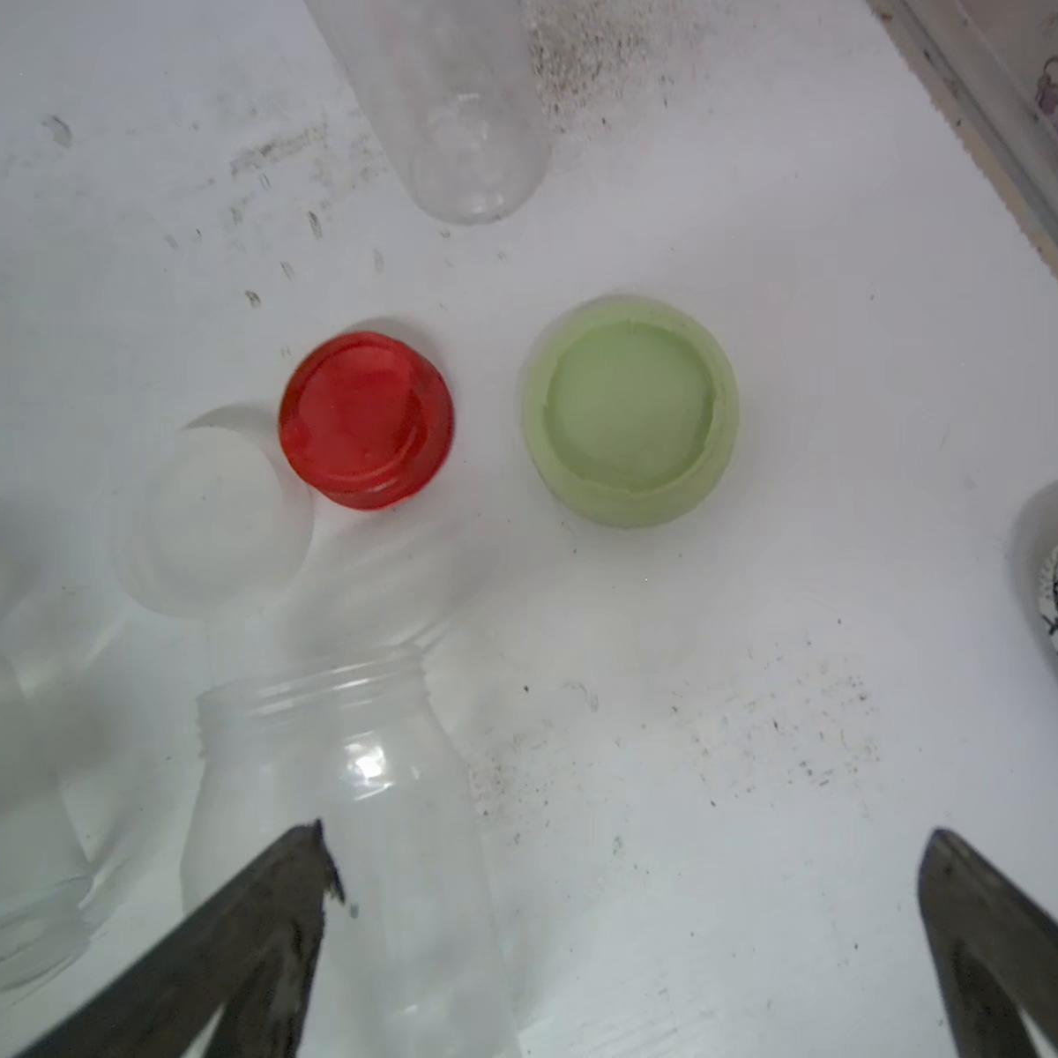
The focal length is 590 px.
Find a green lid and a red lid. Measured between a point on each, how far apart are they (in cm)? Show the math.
Green lid: at (632, 406), depth ≈ 22.5 cm
Red lid: at (368, 406), depth ≈ 22.1 cm
Gap across the image ≈ 9.9 cm
Depth gap = 22.5 - 22.1 = 0.4 cm
Straight-line distance = √(gap across the image² + depth gap²) = √(9.9² + 0.4²) = 9.9 cm
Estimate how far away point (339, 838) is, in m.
0.203
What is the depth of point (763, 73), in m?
0.264
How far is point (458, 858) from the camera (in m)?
0.200
